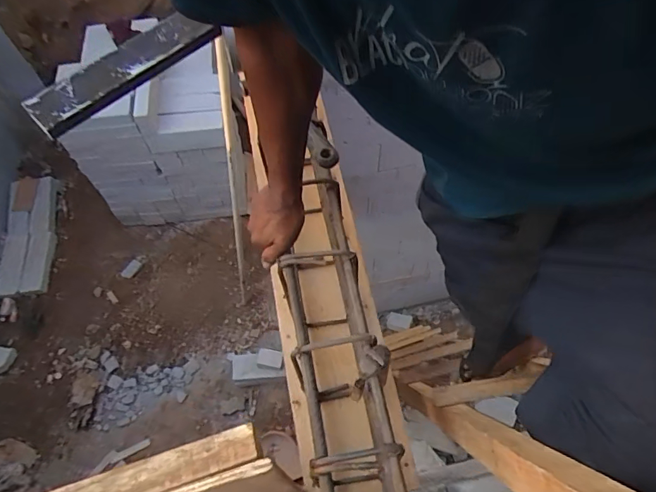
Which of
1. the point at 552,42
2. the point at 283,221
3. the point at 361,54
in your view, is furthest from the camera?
the point at 283,221

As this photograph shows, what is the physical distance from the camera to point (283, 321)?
84.2 centimetres

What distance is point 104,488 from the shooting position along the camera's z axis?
1.561 ft

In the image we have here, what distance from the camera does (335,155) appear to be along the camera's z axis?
65.5 centimetres

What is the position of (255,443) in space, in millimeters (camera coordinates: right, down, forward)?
(-77, 211, 489)

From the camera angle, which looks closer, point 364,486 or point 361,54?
point 361,54

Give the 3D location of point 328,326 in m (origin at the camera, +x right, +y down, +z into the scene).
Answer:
(0.001, 0.146, 0.829)

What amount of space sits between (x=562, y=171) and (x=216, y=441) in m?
0.424

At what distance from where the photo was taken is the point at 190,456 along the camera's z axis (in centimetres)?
48.4

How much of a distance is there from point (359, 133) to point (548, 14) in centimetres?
159.0

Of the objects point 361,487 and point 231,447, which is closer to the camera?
point 231,447

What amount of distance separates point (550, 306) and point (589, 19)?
0.397 m

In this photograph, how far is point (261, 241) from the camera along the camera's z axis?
0.632 m

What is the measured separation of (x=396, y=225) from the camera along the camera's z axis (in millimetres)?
2534

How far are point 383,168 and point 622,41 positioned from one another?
5.943ft

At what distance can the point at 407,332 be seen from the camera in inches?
111.76

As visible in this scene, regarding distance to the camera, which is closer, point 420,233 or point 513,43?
point 513,43

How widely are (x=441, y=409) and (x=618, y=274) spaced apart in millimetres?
518

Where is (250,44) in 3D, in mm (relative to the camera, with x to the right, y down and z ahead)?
(-75, -196, 443)

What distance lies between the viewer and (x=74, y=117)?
2.325ft

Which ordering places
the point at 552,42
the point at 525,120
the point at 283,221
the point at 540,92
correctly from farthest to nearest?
the point at 283,221 > the point at 525,120 > the point at 540,92 > the point at 552,42

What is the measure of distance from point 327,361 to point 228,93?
1.499 metres

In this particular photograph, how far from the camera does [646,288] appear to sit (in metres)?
0.409
